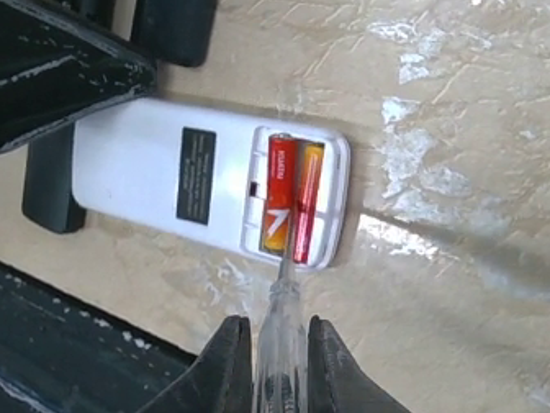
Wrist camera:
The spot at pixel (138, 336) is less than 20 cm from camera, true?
Nope

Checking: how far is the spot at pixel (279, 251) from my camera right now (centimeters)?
24.5 cm or so.

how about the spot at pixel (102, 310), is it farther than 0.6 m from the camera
Nope

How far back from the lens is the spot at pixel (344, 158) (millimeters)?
Close to 235 mm.

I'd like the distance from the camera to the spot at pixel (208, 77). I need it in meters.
About 0.273 m.

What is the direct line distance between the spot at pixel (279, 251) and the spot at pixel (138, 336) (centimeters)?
About 10.1 cm.

